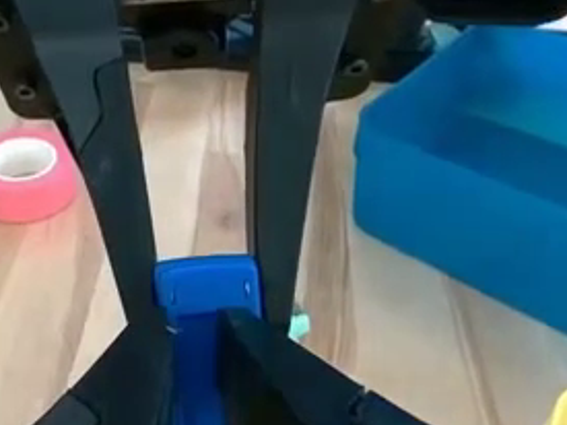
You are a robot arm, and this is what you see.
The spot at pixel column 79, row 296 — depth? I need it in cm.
Looks like 32.9 cm.
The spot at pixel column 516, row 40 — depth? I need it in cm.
Looks like 47.7 cm.
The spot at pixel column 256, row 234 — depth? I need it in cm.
Looks like 11.9 cm.
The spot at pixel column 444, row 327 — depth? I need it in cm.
Looks like 35.0 cm.
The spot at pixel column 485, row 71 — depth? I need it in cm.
Looks like 49.0 cm.
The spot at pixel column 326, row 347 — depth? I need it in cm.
Looks like 32.7 cm.
